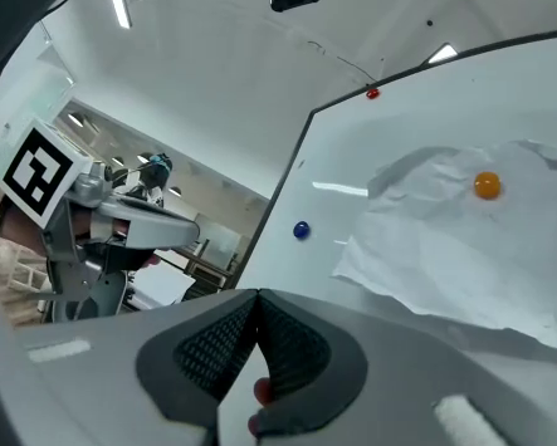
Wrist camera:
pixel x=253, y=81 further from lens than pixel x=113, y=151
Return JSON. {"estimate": false}
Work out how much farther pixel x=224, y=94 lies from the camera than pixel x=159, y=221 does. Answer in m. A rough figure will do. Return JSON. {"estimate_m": 2.3}
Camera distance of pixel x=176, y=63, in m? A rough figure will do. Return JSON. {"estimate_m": 2.0}
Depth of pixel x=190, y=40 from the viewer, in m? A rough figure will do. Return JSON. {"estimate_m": 1.8}
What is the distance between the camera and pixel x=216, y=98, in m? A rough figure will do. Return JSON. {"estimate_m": 2.5}
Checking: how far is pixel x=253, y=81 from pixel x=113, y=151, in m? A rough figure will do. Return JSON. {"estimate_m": 4.3}
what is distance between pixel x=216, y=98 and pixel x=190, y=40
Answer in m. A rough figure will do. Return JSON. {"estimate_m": 1.0}
